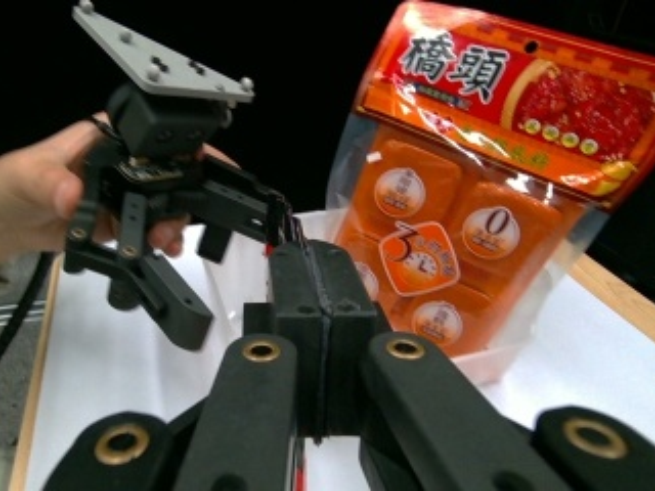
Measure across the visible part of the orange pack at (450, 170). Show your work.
Real size ≈ 18.0 cm
Edge pixels: (345, 135), (603, 221)
Size in pixels = √((603 - 345)² + (221 - 135)²) = 272 px
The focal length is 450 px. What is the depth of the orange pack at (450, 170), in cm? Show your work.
Depth = focal length · real size / size in pixels = 450 · 18.0 / 272 = 29.8 cm
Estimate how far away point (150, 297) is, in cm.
18.6
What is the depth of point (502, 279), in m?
0.31
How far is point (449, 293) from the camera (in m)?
0.33
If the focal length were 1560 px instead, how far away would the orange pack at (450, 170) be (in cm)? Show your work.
Depth = focal length · real size / size in pixels = 1560 · 18.0 / 272 = 103.2 cm
